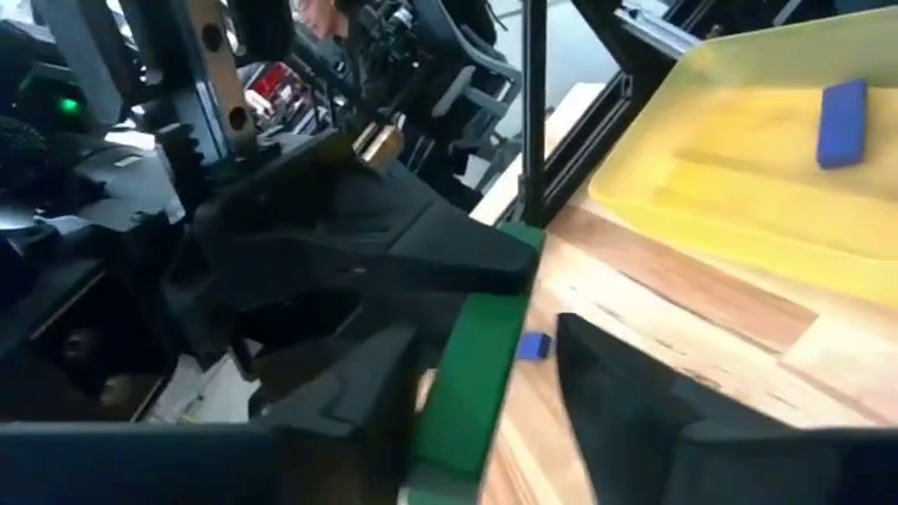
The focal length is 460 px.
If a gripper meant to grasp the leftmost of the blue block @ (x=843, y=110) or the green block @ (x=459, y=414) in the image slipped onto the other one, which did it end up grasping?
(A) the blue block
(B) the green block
(A)
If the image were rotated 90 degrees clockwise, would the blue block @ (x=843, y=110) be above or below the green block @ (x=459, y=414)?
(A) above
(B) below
(B)
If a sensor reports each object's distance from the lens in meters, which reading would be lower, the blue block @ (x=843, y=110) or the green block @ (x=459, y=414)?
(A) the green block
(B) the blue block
(A)
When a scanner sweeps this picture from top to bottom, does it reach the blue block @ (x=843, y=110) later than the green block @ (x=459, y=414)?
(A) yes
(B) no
(B)
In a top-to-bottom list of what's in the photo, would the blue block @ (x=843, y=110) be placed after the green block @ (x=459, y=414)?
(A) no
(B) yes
(A)
